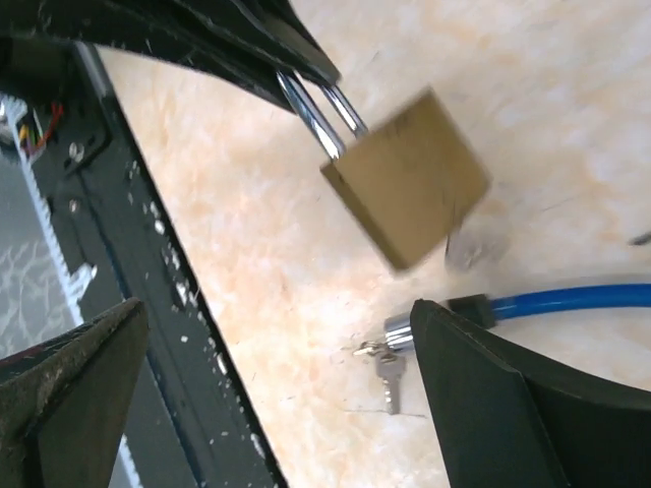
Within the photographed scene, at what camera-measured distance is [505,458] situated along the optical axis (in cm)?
9.0

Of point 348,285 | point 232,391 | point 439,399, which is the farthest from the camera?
point 232,391

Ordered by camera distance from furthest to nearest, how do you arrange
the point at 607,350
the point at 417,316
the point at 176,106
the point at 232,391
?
the point at 176,106, the point at 232,391, the point at 607,350, the point at 417,316

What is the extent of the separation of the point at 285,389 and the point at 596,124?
252 mm

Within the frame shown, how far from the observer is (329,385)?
296mm

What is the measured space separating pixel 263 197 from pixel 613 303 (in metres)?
0.224

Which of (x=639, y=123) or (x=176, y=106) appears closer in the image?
(x=639, y=123)

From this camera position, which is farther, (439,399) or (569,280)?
(569,280)

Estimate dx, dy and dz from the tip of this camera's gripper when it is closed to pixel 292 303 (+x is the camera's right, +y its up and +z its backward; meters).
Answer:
(-0.010, -0.021, -0.162)

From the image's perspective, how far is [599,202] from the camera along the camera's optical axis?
0.249 m

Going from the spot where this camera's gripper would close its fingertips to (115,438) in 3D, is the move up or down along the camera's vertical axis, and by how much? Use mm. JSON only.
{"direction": "down", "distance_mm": 32}

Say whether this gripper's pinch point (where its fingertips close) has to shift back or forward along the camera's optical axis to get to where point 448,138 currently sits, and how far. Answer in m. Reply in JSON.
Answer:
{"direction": "forward", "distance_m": 0.026}

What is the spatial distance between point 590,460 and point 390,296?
221 mm

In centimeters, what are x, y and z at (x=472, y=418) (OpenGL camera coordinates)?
(3.4, -4.1, -10.4)

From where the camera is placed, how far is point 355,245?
29.7 centimetres

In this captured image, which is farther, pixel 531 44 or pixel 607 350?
pixel 531 44

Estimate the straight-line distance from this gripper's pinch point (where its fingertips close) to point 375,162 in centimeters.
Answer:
6.1

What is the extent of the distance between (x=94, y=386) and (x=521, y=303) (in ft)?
0.711

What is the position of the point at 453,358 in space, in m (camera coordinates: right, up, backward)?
(0.033, -0.030, -0.116)

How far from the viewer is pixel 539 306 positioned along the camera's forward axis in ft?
0.795

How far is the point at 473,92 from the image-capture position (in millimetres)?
278

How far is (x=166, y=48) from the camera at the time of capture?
13.1 centimetres

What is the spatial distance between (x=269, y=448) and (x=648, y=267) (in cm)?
25.9

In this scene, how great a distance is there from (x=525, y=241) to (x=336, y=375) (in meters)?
0.144

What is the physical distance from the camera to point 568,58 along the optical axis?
260 mm

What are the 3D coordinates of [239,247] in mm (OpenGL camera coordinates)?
(-66, -3, -330)

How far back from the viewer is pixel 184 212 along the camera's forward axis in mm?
352
